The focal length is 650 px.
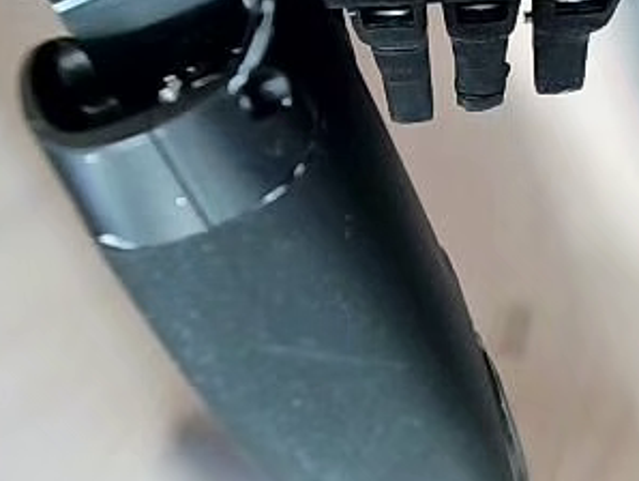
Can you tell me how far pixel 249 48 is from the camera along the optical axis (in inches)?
2.66

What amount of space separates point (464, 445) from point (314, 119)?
0.185 feet

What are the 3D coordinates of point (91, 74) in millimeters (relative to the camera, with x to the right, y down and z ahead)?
(-25, -19, 75)

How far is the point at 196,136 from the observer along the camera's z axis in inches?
2.63

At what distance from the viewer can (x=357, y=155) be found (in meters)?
0.077

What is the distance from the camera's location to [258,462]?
9.8 cm

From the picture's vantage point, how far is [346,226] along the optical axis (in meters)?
0.077

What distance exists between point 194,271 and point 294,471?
3.7cm

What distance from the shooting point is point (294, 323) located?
0.265 feet

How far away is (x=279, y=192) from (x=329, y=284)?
1.4 centimetres

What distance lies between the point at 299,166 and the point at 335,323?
0.021 m

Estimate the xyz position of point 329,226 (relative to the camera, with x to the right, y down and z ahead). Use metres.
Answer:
(0.001, -0.002, 0.076)

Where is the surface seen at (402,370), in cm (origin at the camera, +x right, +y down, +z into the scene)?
(1.1, 1.7, 8.8)

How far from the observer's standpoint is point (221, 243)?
0.242 ft

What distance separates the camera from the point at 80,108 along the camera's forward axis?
0.074 m

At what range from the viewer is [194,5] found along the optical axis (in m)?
0.069
